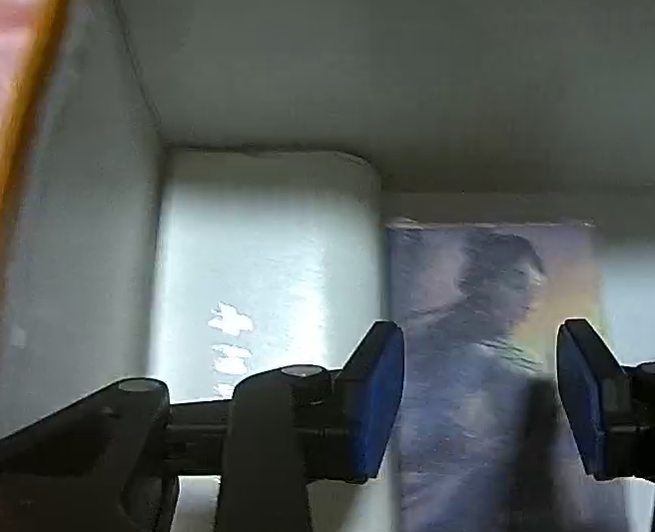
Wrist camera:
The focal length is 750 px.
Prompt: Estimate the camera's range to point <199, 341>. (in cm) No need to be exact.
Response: 18 cm

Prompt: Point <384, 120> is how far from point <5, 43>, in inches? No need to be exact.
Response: 5 in

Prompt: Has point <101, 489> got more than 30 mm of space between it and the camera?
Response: yes

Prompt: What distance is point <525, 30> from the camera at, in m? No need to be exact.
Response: 0.15 m

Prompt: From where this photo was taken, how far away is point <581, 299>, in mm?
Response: 188 mm

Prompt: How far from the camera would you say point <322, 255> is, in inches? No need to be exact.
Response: 7 in

